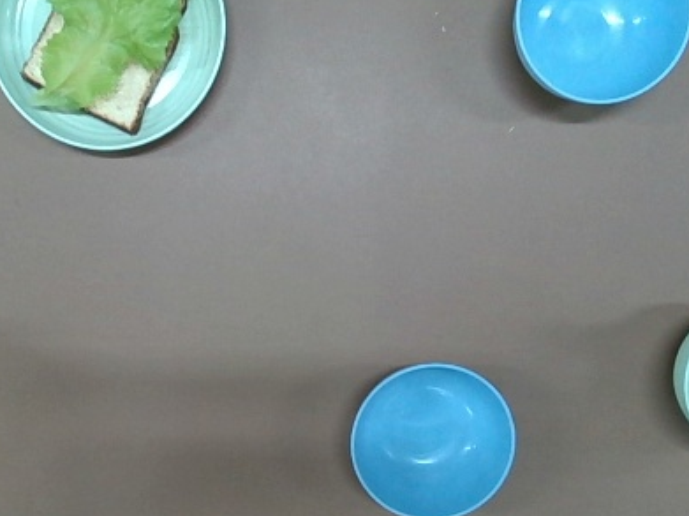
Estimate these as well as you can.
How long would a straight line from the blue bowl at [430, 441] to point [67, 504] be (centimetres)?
About 33.7 cm.

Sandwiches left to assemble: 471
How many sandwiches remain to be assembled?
There are 471 sandwiches left to assemble.

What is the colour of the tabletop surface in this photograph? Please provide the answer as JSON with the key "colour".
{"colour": "grey"}

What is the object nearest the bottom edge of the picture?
A blue bowl

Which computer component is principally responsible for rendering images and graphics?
The graphics processing unit (GPU)

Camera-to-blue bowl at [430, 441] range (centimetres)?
Estimated at 60.5 cm.

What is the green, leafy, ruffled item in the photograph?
It is a piece of lettuce.

